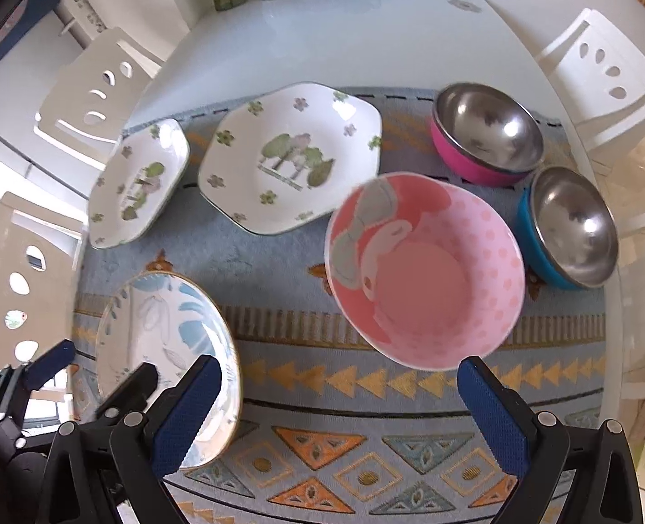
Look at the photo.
Using depth, how far is the spot at pixel [480, 292] from the spot at pixel [264, 241]?
[A] 62.3 cm
[B] 105.6 cm
[C] 36.7 cm
[D] 21.6 cm

D

What's the camera depth reading for the spot at pixel [269, 168]?
[A] 62.8 cm
[B] 7.3 cm
[C] 30.6 cm
[D] 14.9 cm

C

How far from the camera would you say the spot at pixel [398, 198] is?
[A] 43.3 cm
[B] 21.0 cm

B

